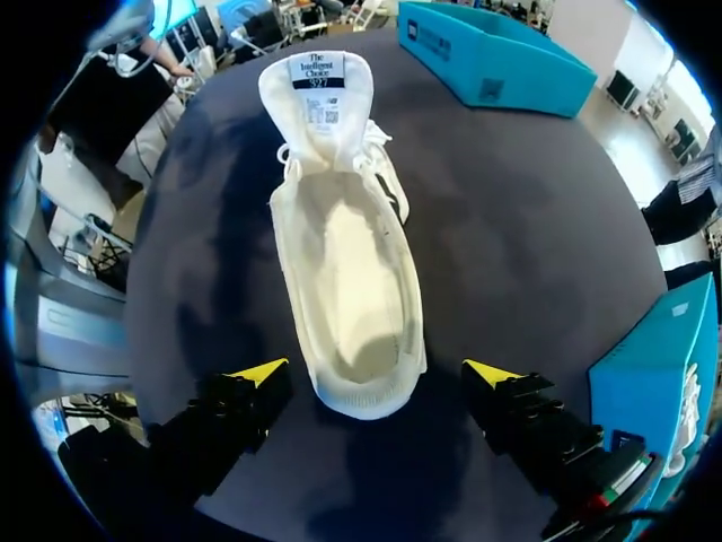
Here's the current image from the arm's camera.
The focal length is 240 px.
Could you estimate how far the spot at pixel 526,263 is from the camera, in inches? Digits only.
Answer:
8.5
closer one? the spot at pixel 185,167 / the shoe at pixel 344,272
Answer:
shoe at pixel 344,272
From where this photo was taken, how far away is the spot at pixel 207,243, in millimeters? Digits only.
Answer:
247
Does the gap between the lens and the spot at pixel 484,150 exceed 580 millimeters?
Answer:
no
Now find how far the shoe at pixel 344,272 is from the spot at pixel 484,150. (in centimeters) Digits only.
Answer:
24.2
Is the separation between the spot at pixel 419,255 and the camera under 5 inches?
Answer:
no
